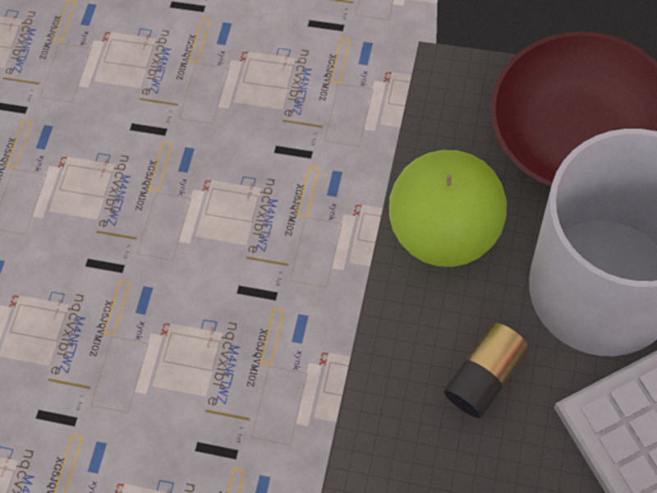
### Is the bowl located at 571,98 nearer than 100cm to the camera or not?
Yes

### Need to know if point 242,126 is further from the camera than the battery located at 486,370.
Yes

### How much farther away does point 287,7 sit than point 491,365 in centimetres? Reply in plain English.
Relative to the camera, point 287,7 is deeper than point 491,365 by 126.4cm.

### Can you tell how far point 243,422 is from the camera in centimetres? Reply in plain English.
The distance from the camera to point 243,422 comes out to 157.3cm.

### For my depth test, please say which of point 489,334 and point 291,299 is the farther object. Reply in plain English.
Checking point 489,334 against point 291,299, the farther from the camera turns out to be point 291,299.

